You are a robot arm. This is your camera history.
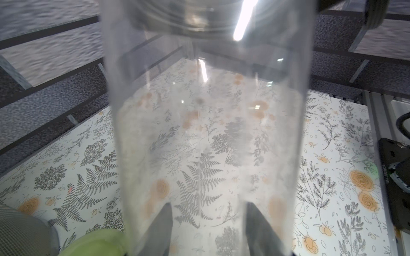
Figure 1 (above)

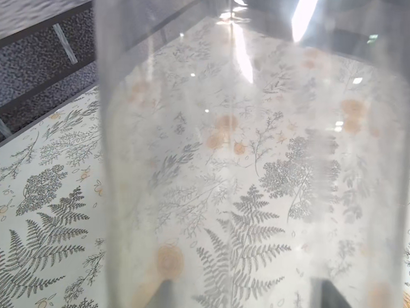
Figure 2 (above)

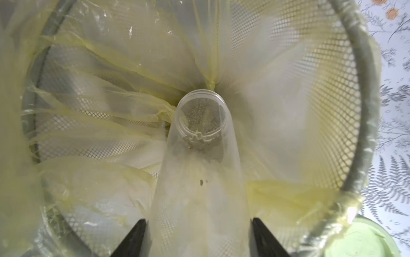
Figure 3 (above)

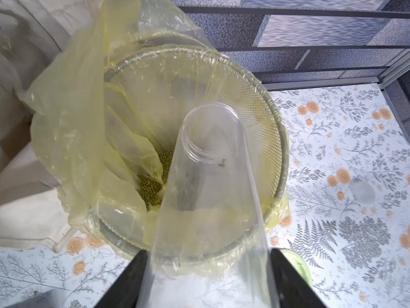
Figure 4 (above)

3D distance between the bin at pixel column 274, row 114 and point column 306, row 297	20.3 cm
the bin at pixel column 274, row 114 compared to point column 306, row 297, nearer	point column 306, row 297
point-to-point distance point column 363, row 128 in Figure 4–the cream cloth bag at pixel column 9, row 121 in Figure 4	82.7 cm
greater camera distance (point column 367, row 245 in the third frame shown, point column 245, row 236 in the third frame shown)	point column 367, row 245 in the third frame shown
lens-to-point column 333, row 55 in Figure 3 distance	12.2 cm
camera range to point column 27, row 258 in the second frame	34.3 cm
